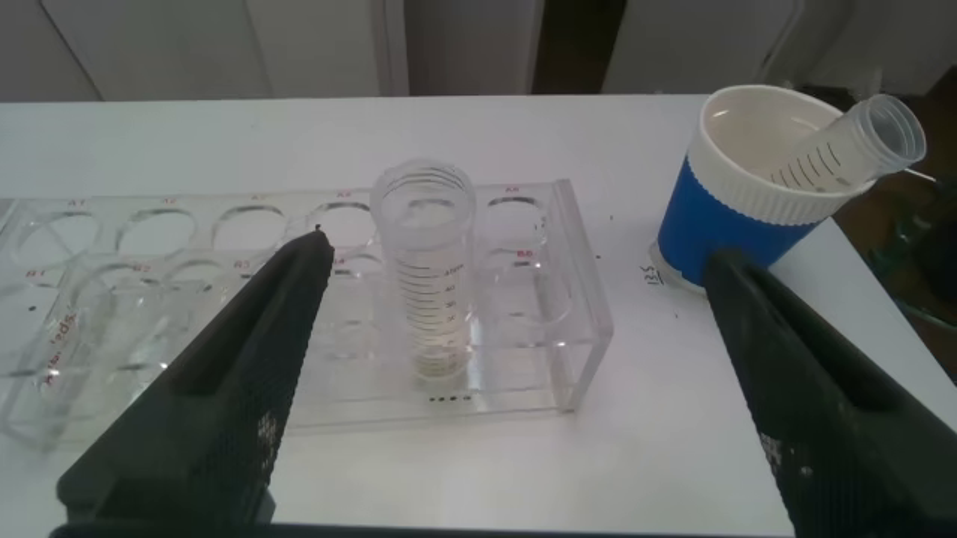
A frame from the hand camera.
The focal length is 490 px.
### If they were matching objects, which would take up fewer pixels in this wrist-camera shot, the blue-and-white paper cup or the emptied graduated tube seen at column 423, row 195?
[A] the emptied graduated tube
[B] the blue-and-white paper cup
B

### Suppose I flip the picture like a mirror. Where does the emptied graduated tube land relative to the blue-and-white paper cup: left or right?
[A] left
[B] right
B

### If the camera fired its flash, would the blue-and-white paper cup catch less of that light than the emptied graduated tube?
[A] no
[B] yes
B

### Counting sideways only, which of the blue-and-white paper cup or the emptied graduated tube sits farther from the left side of the frame?
[A] the emptied graduated tube
[B] the blue-and-white paper cup
B

